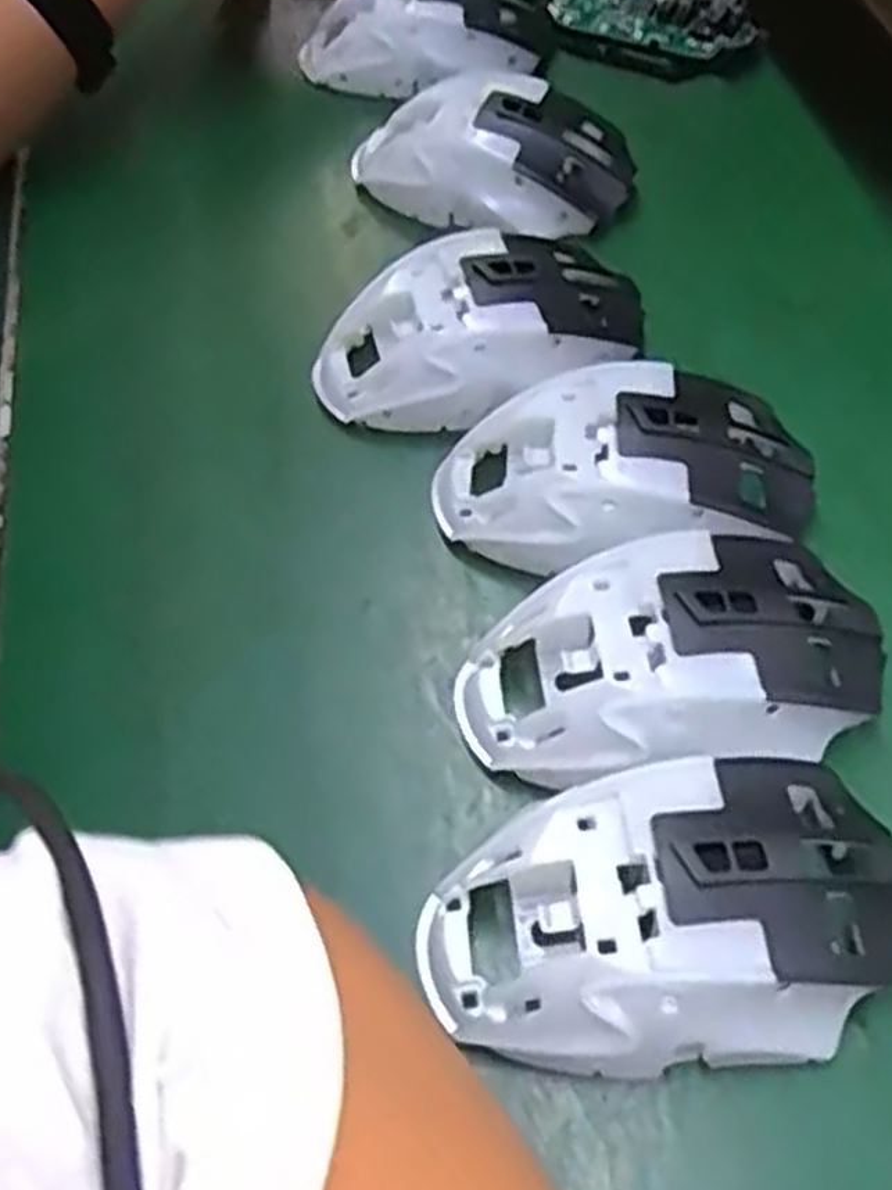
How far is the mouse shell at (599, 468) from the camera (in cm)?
33.7
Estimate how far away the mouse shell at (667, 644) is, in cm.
29.7
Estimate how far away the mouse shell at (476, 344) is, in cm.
37.6
